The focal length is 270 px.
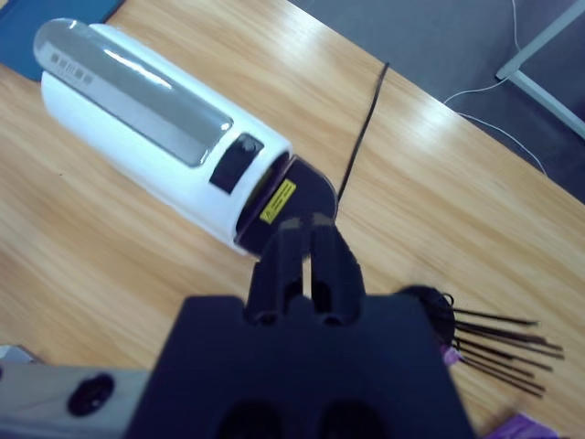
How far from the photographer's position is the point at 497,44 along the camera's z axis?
4.728 feet

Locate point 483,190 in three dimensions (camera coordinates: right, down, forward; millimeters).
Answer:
(314, -71, 465)

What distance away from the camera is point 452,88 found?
137.0 centimetres

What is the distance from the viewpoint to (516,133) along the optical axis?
137.2 cm

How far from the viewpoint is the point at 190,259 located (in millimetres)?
398

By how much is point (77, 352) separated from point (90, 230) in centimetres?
16.7

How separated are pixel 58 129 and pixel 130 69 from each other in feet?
1.023

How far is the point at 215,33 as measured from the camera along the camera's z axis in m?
0.458

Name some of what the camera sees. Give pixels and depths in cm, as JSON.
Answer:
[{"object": "machine", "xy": [145, 120], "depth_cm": 20.2}]

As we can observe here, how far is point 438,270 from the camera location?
43.7 cm

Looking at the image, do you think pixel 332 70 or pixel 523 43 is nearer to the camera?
pixel 332 70

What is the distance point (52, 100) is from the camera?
21.1 cm

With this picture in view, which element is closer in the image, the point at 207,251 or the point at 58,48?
the point at 58,48

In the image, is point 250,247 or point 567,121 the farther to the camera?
point 567,121

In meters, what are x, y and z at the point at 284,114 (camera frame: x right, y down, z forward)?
(-0.025, -0.195, 0.450)

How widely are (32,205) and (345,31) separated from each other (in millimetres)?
1492

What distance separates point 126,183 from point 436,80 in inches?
59.82

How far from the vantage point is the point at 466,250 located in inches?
17.58
